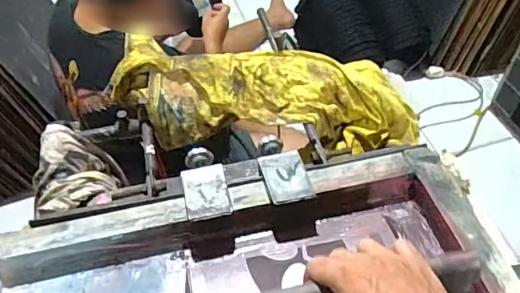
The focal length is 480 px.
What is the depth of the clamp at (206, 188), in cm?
58.5
